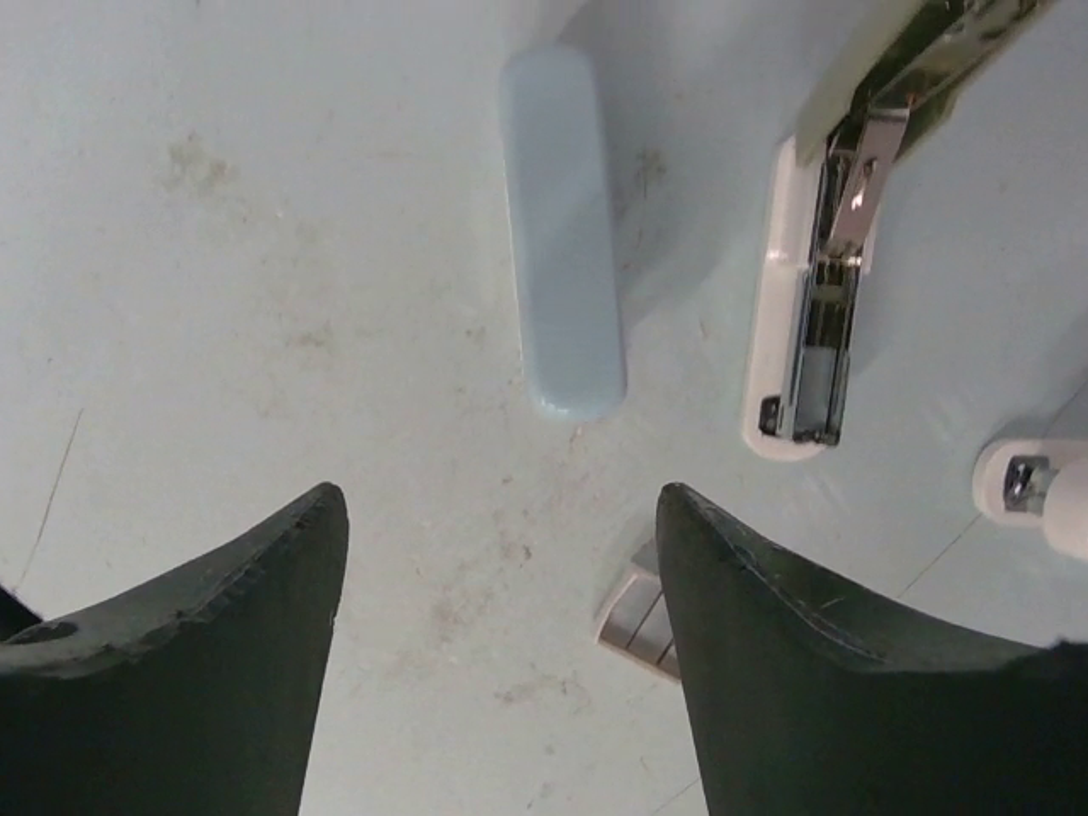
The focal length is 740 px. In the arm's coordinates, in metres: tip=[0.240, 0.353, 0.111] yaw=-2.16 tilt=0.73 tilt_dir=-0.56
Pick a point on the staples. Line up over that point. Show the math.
Staples: at (640, 617)
Spot straight below the gripper: (512, 414)
Offset right in the image ≈ 0.044 m
Offset up in the image ≈ -0.073 m
Image right, in the arm's axes = (cos(yaw), sin(yaw)) = (cos(-2.16), sin(-2.16)) = (-0.556, -0.831)
Image up, in the arm's axes = (-sin(yaw), cos(yaw)) = (0.831, -0.556)
Move = offset right · image right + offset up · image up = 0.044 · (-0.556, -0.831) + (-0.073) · (0.831, -0.556) = (-0.085, 0.004) m
New position = tip + move = (0.240, 0.353) + (-0.085, 0.004) = (0.155, 0.357) m
Length of the move = √((-0.085)² + 0.004²) = 0.085 m
Lined up to begin with (within 0.02 m)? 0.085 ≥ 0.02, so no
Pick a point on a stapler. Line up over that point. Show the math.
Stapler: at (808, 325)
Spot straight below the gripper: (512, 414)
Offset right in the image ≈ 0.090 m
Offset up in the image ≈ 0.030 m
Image right, in the arm's axes = (cos(yaw), sin(yaw)) = (cos(-2.16), sin(-2.16)) = (-0.556, -0.831)
Image up, in the arm's axes = (-sin(yaw), cos(yaw)) = (0.831, -0.556)
Move = offset right · image right + offset up · image up = 0.090 · (-0.556, -0.831) + 0.030 · (0.831, -0.556) = (-0.025, -0.091) m
New position = tip + move = (0.240, 0.353) + (-0.025, -0.091) = (0.215, 0.262) m
Length of the move = √((-0.025)² + (-0.091)²) = 0.094 m
Lined up to begin with (within 0.02 m)? 0.094 ≥ 0.02, so no
